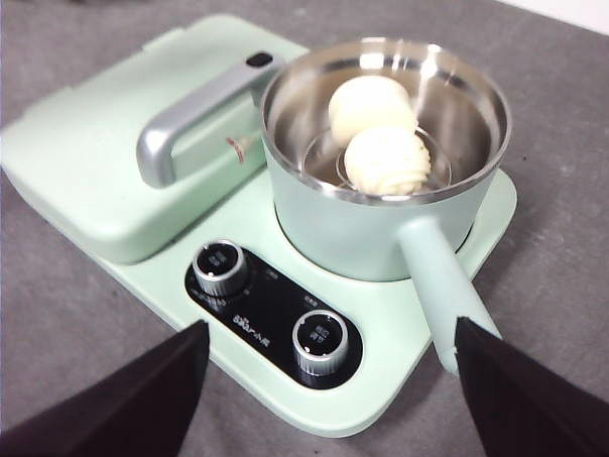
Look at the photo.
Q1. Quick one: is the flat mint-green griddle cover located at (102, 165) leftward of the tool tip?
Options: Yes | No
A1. Yes

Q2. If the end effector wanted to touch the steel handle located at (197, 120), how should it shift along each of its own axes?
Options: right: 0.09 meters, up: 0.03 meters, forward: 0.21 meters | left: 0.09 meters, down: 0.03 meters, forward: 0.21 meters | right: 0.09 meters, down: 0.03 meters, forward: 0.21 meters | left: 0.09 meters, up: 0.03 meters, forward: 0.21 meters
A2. left: 0.09 meters, up: 0.03 meters, forward: 0.21 meters

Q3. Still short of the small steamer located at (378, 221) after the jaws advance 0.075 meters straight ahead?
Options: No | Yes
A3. Yes

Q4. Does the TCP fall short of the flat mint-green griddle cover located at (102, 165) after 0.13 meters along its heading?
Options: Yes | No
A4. Yes

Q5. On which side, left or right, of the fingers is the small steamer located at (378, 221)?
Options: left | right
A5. right

